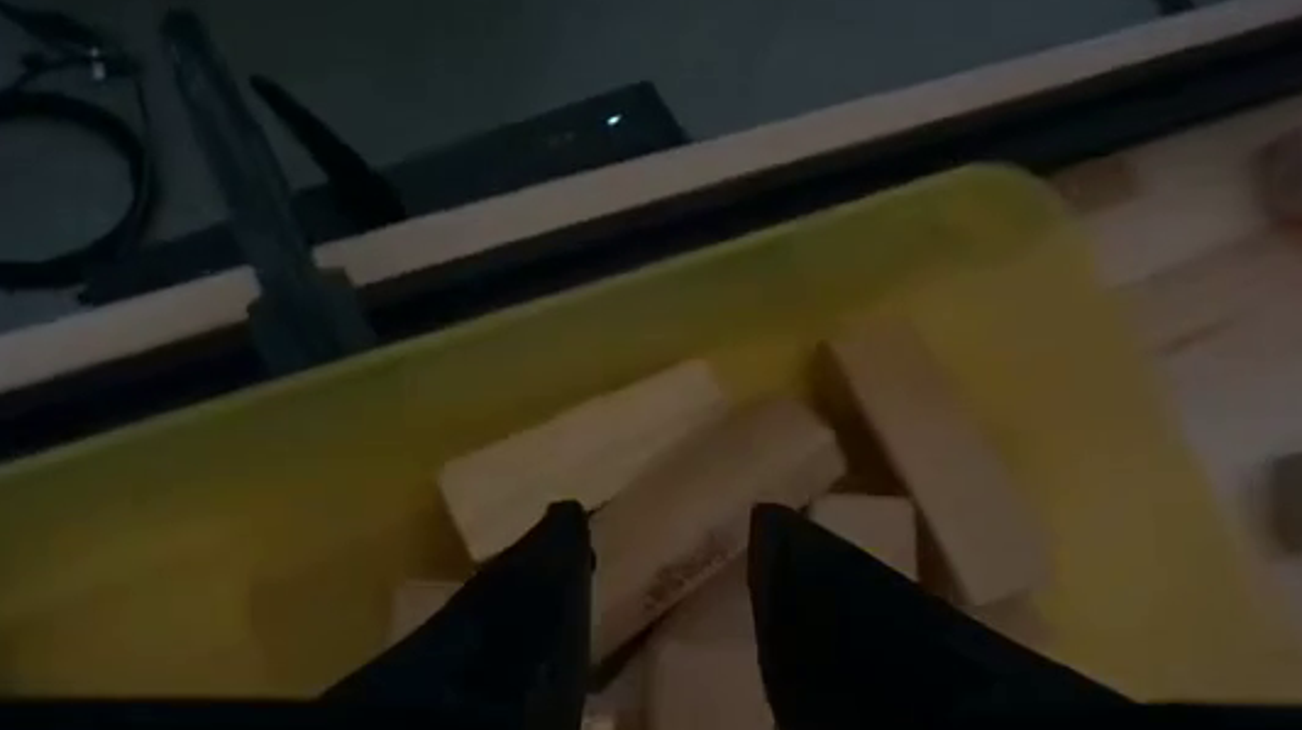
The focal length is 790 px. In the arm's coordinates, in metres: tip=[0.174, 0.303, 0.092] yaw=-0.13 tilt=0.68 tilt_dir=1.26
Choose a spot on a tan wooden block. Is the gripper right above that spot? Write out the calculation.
Tan wooden block: at (570, 460)
Where the gripper would land: (612, 589)
Error right in the image ~ -0.009 m
Error up in the image ~ 0.030 m
Image right, in the arm's axes = (cos(yaw), sin(yaw)) = (cos(-0.13), sin(-0.13)) = (0.992, -0.130)
Image up, in the arm's axes = (-sin(yaw), cos(yaw)) = (0.130, 0.992)
Move = error right * image right + error up * image up = -0.009 * (0.992, -0.130) + 0.030 * (0.130, 0.992) = (-0.005, 0.031) m
New position = tip + move = (0.174, 0.303) + (-0.005, 0.031) = (0.169, 0.334) m
Distance to move = sqrt((-0.005)**2 + 0.031**2) = 0.031 m
Lined up (within 0.02 m)? 0.031 >= 0.02, so no
